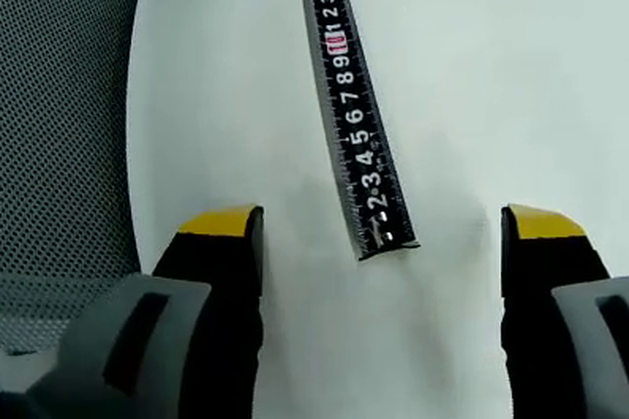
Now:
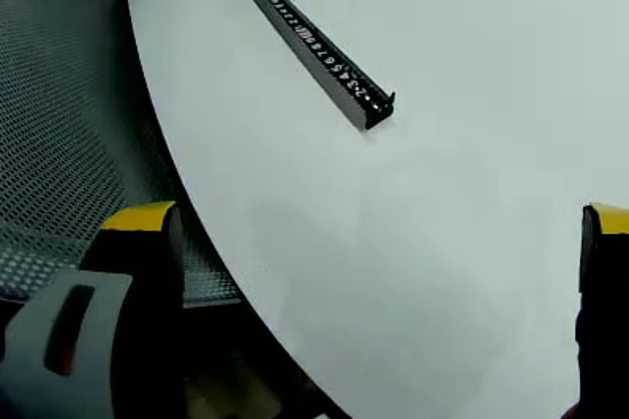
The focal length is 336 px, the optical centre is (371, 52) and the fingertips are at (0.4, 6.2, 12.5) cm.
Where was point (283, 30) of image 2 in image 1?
[313, 12]
